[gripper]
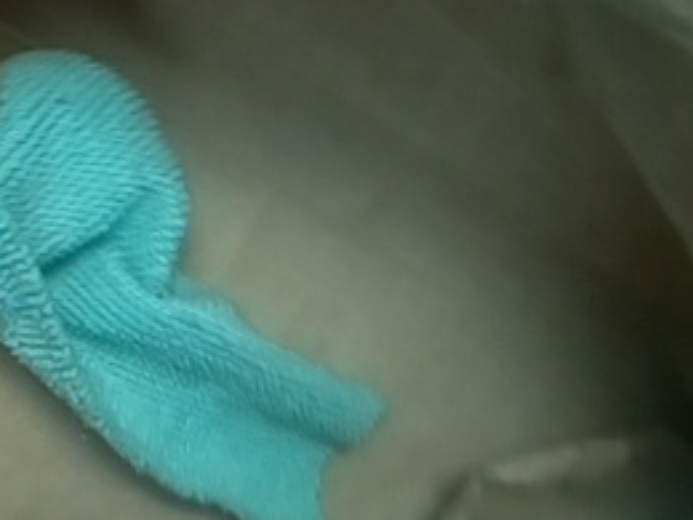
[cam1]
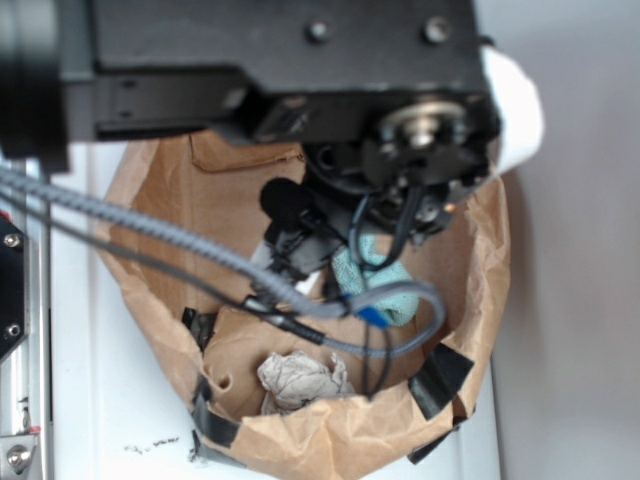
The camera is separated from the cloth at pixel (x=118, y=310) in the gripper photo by 15.2 centimeters.
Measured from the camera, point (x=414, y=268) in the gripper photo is 19.6 centimeters away.
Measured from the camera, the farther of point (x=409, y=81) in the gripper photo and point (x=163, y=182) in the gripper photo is point (x=409, y=81) in the gripper photo.
